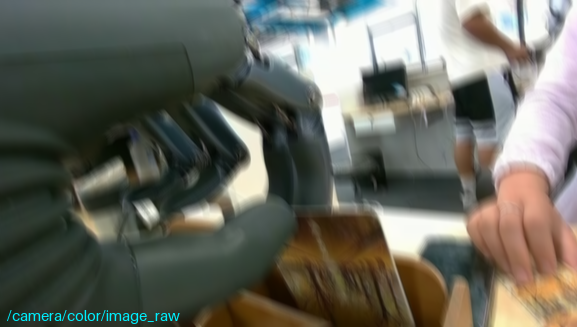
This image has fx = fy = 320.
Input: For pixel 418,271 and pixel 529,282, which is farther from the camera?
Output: Pixel 529,282
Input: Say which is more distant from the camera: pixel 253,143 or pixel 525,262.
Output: Pixel 253,143
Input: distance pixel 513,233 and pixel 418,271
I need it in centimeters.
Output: 24.1 centimeters
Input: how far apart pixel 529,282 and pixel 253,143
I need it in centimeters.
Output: 34.2 centimeters
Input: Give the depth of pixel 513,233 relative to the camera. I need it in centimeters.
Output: 28.9 centimeters
